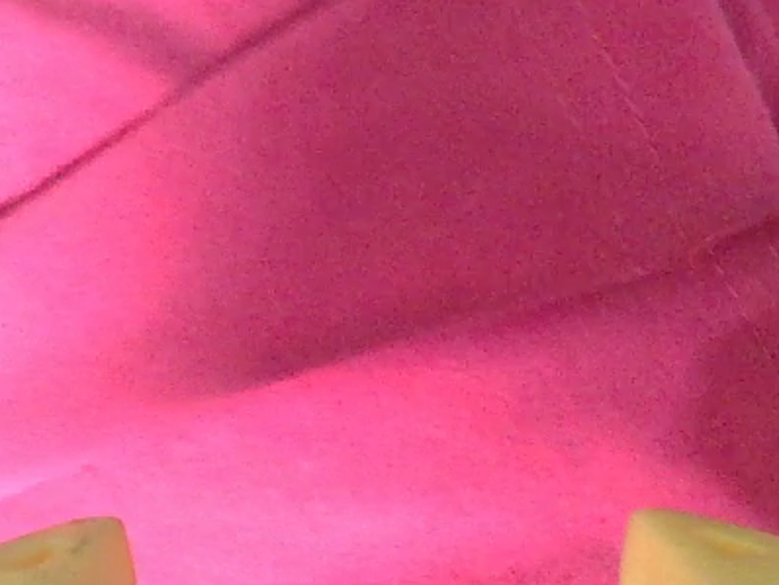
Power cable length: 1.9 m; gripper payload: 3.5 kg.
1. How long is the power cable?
1.9 m
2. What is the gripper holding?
Nothing is visibly held between the gripper's fingers.
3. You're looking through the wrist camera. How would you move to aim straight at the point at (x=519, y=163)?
The move is 2.1 cm to the right and 3.8 cm up.
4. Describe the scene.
A bright pink surface that looks like creased fabric fills the view, with a darker shadowed area across the middle and right. Two yellowish gripper fingertips show at the bottom left and bottom right corners.
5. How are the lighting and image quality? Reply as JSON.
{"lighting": "uneven, bright at left and bottom with shadow across the middle and right", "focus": "soft", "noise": "grainy"}
